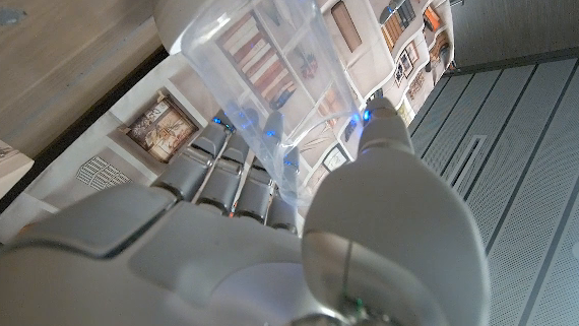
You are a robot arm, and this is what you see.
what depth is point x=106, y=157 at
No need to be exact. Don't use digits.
fifty-five centimetres
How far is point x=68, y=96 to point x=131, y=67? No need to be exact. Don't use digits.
eighteen centimetres
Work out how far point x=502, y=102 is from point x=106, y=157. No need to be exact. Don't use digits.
two hundred thirty-nine centimetres
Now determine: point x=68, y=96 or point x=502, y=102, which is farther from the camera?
point x=502, y=102
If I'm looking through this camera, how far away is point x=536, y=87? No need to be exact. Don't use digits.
one hundred sixty centimetres
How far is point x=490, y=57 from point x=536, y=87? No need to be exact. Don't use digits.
forty-six centimetres
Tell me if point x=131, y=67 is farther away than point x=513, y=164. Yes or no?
no
